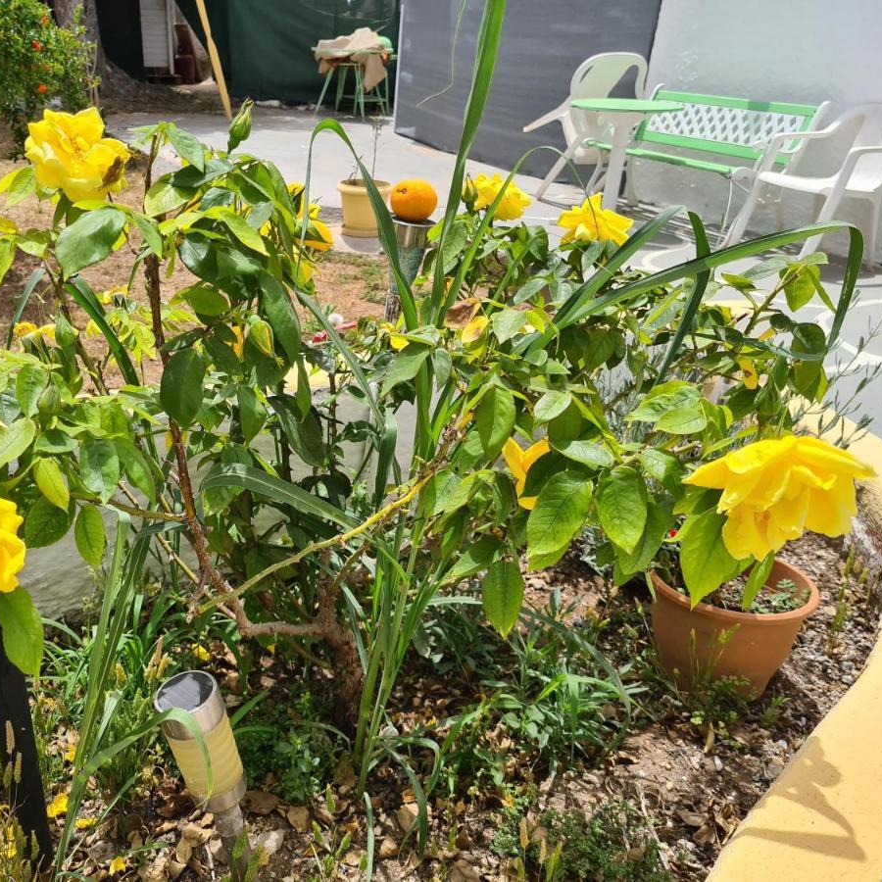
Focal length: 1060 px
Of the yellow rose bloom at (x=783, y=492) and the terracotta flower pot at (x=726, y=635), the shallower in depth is the yellow rose bloom.
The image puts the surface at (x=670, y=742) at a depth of 132.9 centimetres.
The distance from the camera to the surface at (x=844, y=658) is 145.7 centimetres.
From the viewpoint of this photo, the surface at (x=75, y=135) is 87.8 centimetres away.
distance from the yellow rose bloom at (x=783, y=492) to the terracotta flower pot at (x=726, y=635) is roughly 57.8 centimetres
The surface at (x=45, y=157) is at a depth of 86.8 centimetres.
